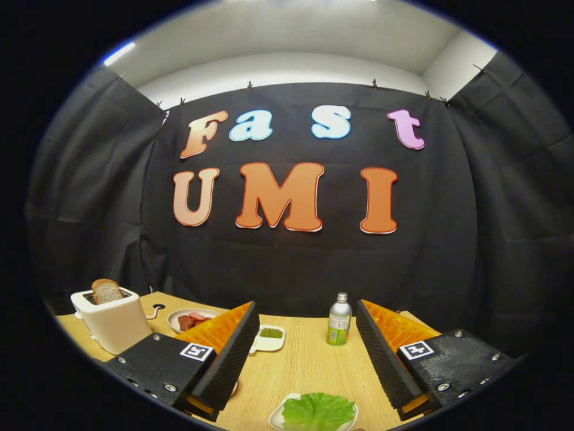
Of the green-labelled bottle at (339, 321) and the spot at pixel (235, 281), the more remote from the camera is the spot at pixel (235, 281).
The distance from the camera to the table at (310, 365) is 32.4 cm.
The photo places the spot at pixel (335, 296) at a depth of 70.9 cm.
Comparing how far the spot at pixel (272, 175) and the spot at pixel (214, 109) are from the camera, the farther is the spot at pixel (214, 109).
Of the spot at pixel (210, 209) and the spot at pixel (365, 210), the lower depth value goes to the spot at pixel (365, 210).
